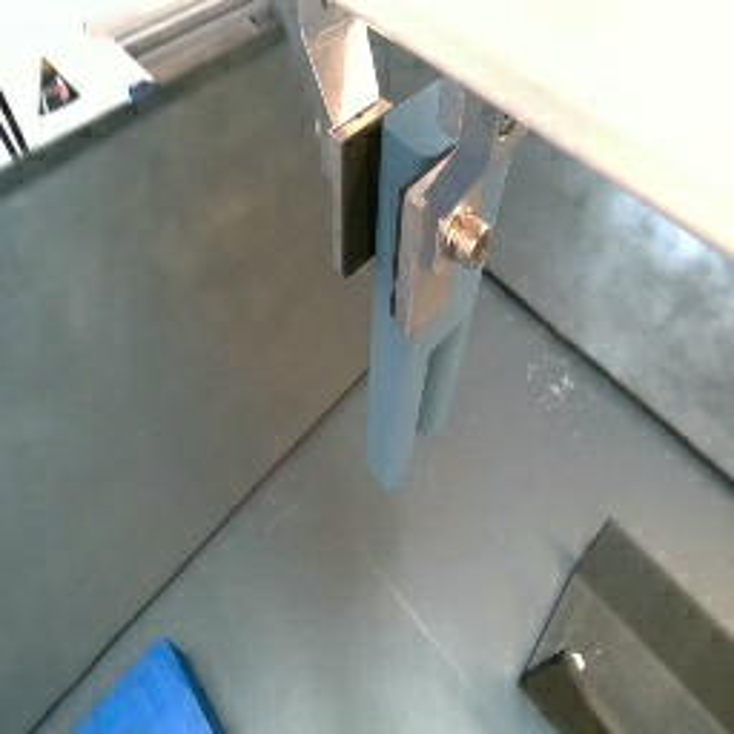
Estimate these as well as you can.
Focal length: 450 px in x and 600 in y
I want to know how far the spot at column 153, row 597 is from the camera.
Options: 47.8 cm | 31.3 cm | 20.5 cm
31.3 cm
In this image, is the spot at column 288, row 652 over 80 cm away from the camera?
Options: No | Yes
No
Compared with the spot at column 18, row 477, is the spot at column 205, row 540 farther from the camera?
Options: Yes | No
Yes
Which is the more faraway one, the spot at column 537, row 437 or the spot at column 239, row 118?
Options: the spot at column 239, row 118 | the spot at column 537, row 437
the spot at column 537, row 437
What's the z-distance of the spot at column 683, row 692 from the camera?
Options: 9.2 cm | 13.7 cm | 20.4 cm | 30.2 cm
30.2 cm
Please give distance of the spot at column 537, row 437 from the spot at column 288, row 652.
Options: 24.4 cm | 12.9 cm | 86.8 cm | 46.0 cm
24.4 cm
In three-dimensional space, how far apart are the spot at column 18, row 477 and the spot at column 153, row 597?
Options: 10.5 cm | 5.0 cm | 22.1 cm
10.5 cm
